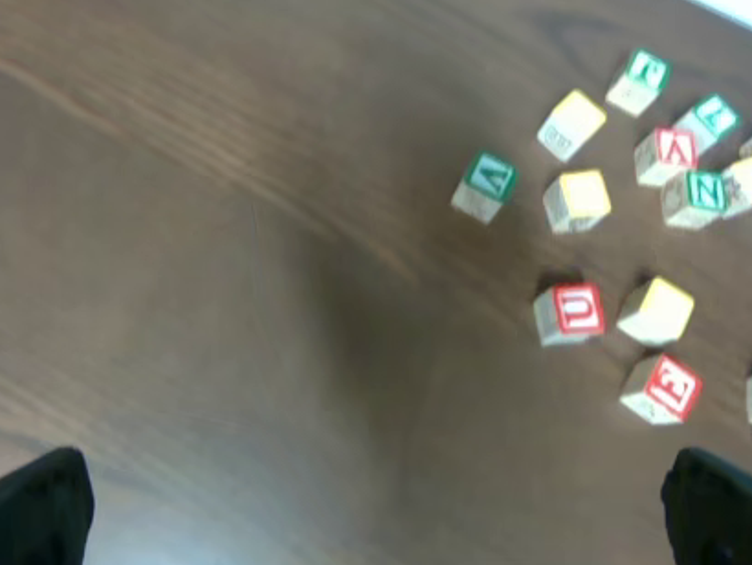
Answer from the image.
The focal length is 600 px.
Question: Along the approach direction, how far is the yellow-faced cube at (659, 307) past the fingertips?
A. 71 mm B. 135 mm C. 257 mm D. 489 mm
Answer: C

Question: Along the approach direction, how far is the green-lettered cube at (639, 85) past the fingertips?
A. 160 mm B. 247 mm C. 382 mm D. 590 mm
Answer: C

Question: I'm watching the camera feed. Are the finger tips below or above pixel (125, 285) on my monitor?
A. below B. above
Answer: A

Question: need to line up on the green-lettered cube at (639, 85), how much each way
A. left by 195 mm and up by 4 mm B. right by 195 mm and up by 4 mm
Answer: B

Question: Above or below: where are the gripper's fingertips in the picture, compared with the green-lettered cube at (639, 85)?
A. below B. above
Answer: A

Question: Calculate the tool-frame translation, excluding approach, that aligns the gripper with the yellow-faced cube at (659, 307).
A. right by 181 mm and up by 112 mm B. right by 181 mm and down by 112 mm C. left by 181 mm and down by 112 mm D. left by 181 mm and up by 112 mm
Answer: B

